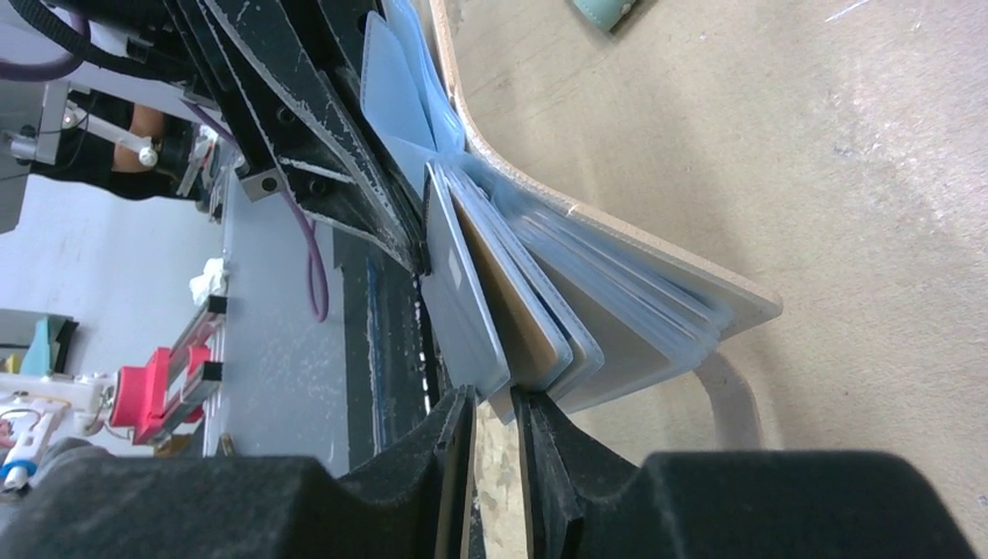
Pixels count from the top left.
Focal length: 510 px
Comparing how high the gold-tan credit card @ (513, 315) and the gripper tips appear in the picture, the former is higher.
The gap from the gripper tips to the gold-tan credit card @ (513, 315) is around 3.7cm.
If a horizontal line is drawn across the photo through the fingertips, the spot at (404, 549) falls below it.
